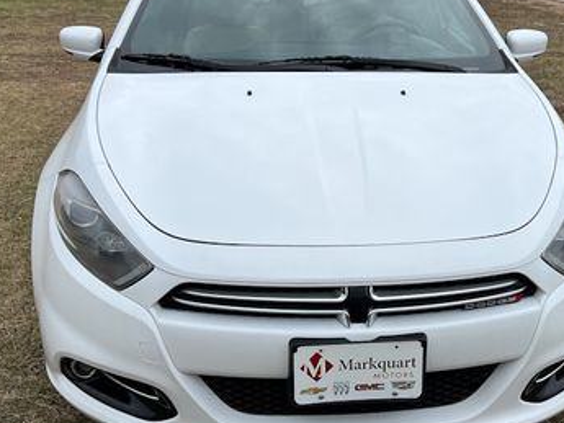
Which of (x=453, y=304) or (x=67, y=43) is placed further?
(x=67, y=43)

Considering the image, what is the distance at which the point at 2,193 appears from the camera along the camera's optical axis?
4708mm

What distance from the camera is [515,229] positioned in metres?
2.03

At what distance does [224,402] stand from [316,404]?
0.23m

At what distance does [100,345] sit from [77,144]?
73cm

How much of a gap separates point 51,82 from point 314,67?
576 cm

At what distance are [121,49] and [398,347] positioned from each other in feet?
5.67

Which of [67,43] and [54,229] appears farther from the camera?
[67,43]

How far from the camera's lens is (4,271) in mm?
3649

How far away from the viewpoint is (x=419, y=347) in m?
1.89

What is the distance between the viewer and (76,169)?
7.74 feet

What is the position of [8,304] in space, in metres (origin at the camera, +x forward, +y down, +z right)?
(3.34, 0.38, -1.10)

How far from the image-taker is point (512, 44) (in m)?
3.35

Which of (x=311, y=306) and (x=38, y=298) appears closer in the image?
(x=311, y=306)

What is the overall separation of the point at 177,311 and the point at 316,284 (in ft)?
1.15

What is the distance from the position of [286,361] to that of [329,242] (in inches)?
11.9

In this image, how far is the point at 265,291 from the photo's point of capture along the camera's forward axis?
6.28ft

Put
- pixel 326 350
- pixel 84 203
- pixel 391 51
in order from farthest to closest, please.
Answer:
pixel 391 51 → pixel 84 203 → pixel 326 350

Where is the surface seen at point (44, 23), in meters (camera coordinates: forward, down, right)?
(12.81, -2.98, -3.73)

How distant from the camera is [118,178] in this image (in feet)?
7.29

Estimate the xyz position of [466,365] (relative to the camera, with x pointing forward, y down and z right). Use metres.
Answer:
(1.94, 0.38, 0.46)

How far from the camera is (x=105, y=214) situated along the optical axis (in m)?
2.14

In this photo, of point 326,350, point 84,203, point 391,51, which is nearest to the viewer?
point 326,350
